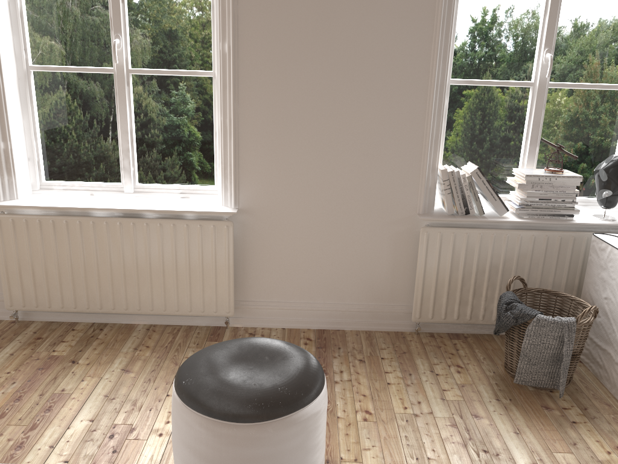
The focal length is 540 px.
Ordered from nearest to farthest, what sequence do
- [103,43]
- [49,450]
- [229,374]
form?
[229,374] < [49,450] < [103,43]

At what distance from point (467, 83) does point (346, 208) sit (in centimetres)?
90

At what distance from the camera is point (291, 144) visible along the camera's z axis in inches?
105

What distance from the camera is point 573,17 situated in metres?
2.69

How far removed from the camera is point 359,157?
2.69 m

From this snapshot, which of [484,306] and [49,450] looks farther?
[484,306]

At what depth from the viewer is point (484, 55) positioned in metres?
2.75

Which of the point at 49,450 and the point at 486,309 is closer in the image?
the point at 49,450

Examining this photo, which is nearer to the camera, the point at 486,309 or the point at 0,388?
the point at 0,388

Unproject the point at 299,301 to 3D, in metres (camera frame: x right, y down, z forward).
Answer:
(-0.05, 0.38, 2.92)

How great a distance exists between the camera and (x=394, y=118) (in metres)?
2.63

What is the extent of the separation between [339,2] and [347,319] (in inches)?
63.4

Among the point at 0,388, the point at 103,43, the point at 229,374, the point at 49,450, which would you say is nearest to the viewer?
the point at 229,374

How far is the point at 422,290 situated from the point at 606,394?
0.95m

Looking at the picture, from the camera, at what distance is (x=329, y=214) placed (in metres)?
2.78

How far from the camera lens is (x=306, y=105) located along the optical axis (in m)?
2.62

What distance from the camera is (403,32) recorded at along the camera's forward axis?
2.52 meters

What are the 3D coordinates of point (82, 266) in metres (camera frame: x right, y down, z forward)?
(-1.17, 0.18, 2.77)

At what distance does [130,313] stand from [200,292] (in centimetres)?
40

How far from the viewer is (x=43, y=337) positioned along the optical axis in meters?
2.76

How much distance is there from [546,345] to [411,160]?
1064mm

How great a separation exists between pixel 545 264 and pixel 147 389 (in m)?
2.05

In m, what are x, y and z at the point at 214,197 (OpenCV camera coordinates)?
(-0.52, -0.19, 2.93)
